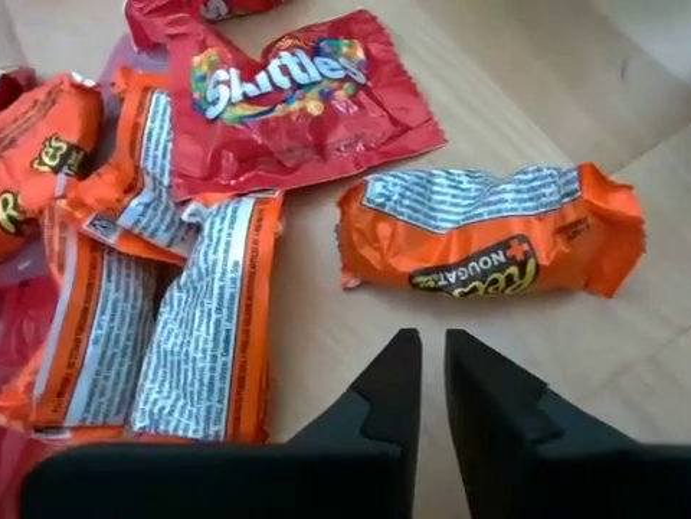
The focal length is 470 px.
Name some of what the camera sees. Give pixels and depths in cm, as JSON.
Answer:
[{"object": "red packet", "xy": [287, 94], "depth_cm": 14.3}]

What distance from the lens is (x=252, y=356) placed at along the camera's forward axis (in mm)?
113

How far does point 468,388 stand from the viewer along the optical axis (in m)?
0.081

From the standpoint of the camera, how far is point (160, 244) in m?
0.129

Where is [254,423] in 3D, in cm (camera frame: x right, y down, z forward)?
(-2.1, 3.8, 11.1)

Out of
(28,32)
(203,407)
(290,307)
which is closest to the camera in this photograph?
(203,407)

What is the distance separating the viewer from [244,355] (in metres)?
0.113

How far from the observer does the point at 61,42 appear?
0.657 feet

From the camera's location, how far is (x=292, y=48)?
149mm

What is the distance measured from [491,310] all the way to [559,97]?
0.248ft

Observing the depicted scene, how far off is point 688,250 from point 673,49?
72mm

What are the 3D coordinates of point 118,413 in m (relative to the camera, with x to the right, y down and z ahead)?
(-0.056, 0.038, 0.120)

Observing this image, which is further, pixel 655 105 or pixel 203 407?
pixel 655 105

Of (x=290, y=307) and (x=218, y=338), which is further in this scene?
(x=290, y=307)

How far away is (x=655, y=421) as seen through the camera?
0.105 m

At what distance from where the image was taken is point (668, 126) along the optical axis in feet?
0.437

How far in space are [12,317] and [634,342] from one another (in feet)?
0.566
